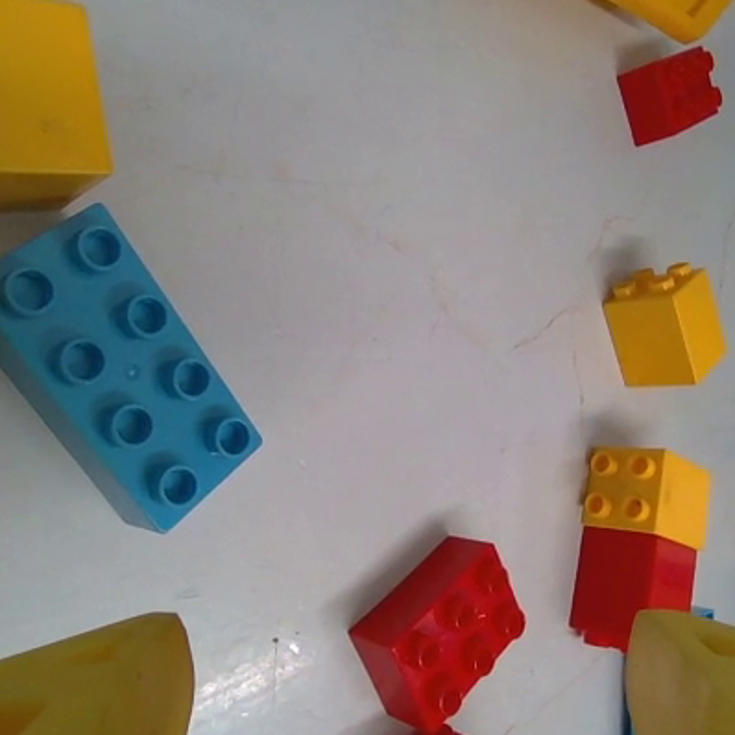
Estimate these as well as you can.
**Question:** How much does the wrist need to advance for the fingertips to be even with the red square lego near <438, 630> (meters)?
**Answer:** 0.084m ahead.

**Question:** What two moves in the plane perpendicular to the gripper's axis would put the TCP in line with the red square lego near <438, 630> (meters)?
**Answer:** Go 0.010m to the right and 0.080m down.

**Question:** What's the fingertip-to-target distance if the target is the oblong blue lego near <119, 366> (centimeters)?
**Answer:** Estimated at 8.7cm.

